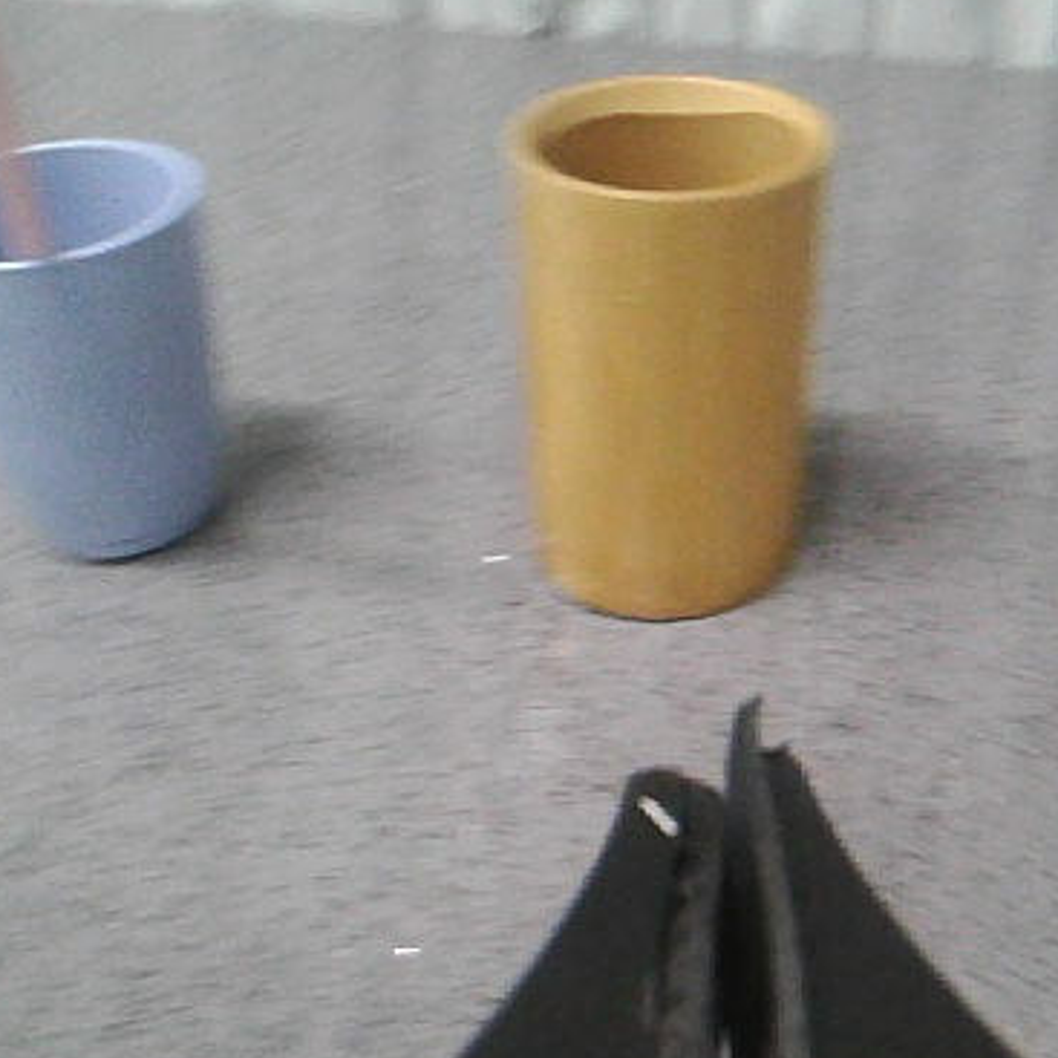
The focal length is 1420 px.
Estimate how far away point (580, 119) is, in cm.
38.5
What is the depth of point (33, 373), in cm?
37.5
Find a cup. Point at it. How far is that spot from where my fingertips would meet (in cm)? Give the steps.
Where the fingertips would meet: pixel (727, 872), depth ≈ 11.7 cm
Cup: pixel (678, 459), depth ≈ 37.1 cm
Forward = object depth - fingertip depth = 37.1 - 11.7 = 25.4 cm
Right of the fingertips ≈ -0.6 cm
Down from the fingertips ≈ -3.8 cm
Straight-line distance = √(forward² + right² + down²) = √(25.4² + (-0.6)² + (-3.8)²) = 25.7 cm
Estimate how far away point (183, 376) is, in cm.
40.5
